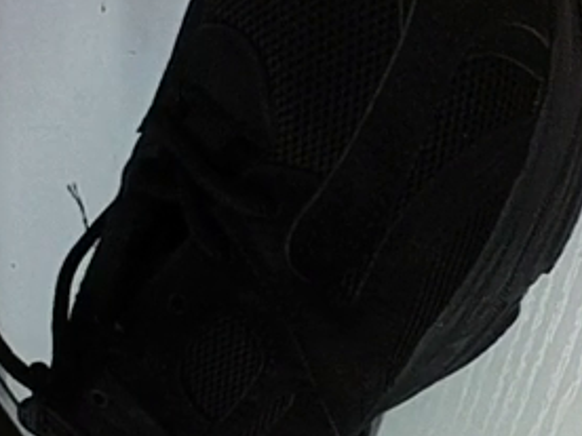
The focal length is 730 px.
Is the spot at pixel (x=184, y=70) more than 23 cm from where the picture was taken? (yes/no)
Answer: no
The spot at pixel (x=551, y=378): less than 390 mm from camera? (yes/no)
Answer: yes
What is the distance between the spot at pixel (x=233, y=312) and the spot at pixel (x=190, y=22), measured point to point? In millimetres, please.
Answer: Straight line: 64 mm.
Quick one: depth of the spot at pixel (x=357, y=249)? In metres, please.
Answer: I'd say 0.147 m.
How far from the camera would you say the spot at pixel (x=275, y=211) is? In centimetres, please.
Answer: The depth is 14.8 cm.
